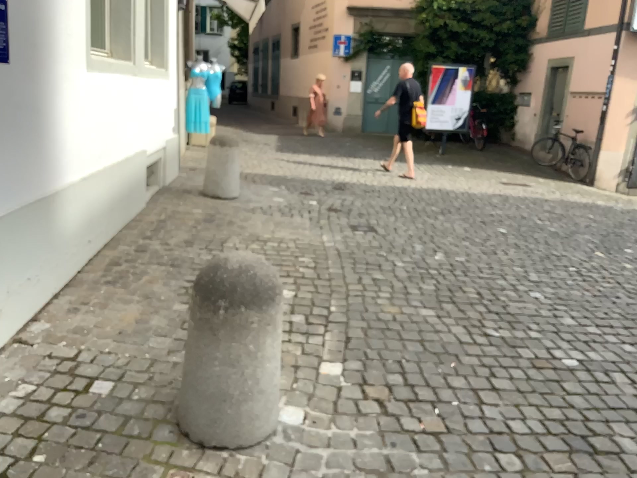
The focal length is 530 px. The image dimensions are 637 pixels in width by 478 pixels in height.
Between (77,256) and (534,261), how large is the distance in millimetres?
3733

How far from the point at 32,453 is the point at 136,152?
3207 millimetres

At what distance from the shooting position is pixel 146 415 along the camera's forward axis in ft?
6.84

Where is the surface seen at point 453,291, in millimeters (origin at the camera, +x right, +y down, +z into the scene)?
(983, 366, 3762)

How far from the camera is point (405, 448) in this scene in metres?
2.07

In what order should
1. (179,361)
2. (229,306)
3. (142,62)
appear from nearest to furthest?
(229,306), (179,361), (142,62)

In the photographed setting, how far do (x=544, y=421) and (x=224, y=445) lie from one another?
1404 millimetres

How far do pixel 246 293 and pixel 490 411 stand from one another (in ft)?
4.23

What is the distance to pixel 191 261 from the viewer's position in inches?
150

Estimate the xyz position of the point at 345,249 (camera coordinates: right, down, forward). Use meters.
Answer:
(0.27, 0.08, 4.46)

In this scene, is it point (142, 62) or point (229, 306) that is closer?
point (229, 306)

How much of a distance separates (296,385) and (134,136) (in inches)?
116

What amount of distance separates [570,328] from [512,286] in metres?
0.69

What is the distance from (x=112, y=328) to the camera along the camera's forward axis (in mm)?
2721

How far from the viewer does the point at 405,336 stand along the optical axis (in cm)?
301

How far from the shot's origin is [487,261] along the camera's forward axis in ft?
15.0

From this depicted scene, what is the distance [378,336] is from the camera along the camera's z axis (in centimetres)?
298

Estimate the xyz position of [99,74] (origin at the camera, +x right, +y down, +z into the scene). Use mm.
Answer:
(-1436, -1105, 3588)

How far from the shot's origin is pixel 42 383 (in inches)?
86.6

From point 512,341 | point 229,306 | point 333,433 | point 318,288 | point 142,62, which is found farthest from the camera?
point 142,62

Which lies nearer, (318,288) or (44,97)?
(44,97)

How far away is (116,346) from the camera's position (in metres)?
2.56
